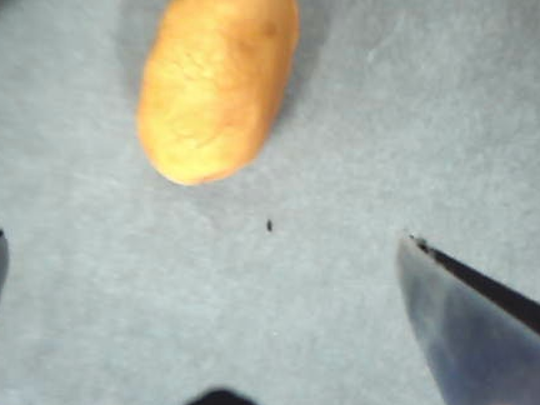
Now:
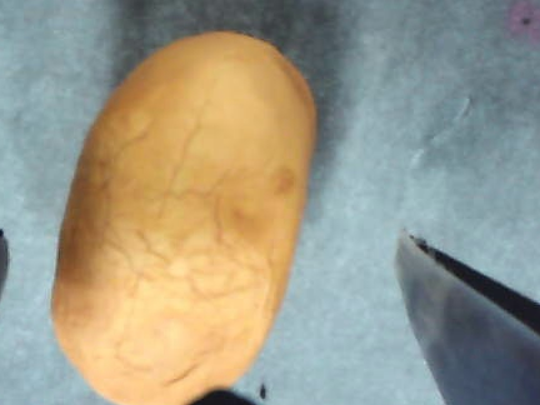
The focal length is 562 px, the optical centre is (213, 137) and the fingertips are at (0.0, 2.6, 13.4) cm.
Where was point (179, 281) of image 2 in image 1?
[208, 80]
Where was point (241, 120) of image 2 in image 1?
out of view
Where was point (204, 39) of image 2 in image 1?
out of view
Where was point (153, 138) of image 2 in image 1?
[196, 5]
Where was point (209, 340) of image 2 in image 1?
[224, 119]
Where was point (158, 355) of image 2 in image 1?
[195, 128]
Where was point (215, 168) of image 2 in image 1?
[229, 18]
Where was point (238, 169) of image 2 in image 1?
[242, 19]
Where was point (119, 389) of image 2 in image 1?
[172, 153]
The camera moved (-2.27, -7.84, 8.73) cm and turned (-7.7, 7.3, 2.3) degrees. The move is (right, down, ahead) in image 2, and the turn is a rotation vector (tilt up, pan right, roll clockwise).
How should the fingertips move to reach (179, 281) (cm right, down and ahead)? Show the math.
In image 1: (208, 80)
Lens distortion: small
Without the rotation = (208, 80) rotated by (7.7, -7.3, -2.3) degrees = (131, 3)
Parallax in y = 3 - 281 = -278 px
Pixels from centre = 3 - 137 = -134 px
Depth = (focal length × move down - pixels from centre × move ahead) / parallax = (562 × (-7.84) - (-134) × 8.73) / (-278) = (-4406.08 - (-1169.82)) / (-278) = -3236.26 / (-278) = 11.6 cm
Right of the camera = (x - centre x) × depth / focal length = (179 - 213) × 11.6 / 562 = -0.7 cm
Down from the camera = (y - centre y) × depth / focal length = (281 - 137) × 11.6 / 562 = 3.0 cm
Offset = (right, down, depth) - fingertips = (-0.7, 3.0, 11.6) - (0.0, 2.6, 13.4) = (-0.7, 0.4, -1.8) cm
Would the fingertips close on that exact spot? yes
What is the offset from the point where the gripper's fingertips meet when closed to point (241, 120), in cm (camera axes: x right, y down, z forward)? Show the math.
In image 1: out of view, so can't triangulate
Depth ≈ 11.6 cm
Right of the camera = (x - centre x) × depth / focal length = (241 - 213) × 11.6 / 562 = 0.6 cm
Down from the camera = (y - centre y) × depth / focal length = (120 - 137) × 11.6 / 562 = -0.4 cm
Offset = (right, down, depth) - fingertips = (0.6, -0.4, 11.6) - (0.0, 2.6, 13.4) = (0.6, -3.0, -1.8) cm
Would the fingertips close on that exact spot? no
